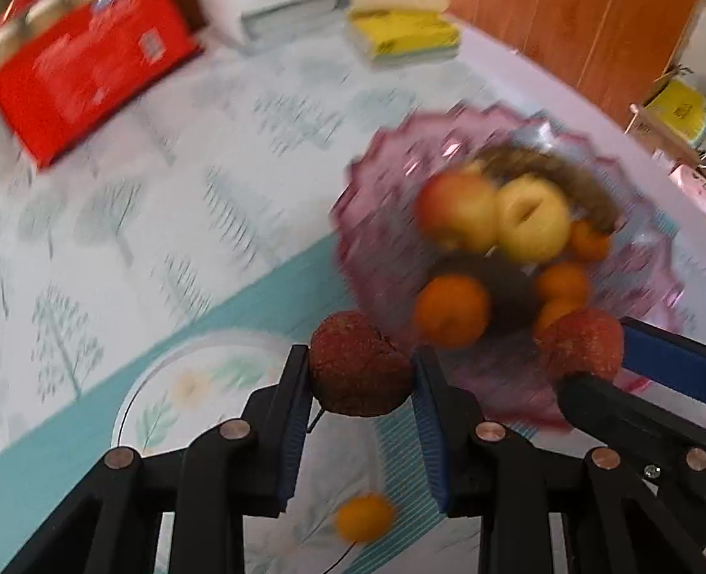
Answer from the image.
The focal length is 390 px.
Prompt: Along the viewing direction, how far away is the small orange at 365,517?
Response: 20.4 cm.

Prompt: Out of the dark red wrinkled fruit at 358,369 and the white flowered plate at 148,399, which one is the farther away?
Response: The white flowered plate.

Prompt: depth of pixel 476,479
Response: 7.0 cm.

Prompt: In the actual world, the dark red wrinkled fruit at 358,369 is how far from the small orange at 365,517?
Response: 15.3 cm.

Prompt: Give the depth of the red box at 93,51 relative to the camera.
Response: 33.5 cm.

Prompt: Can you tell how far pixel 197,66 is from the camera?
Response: 45.9 cm.

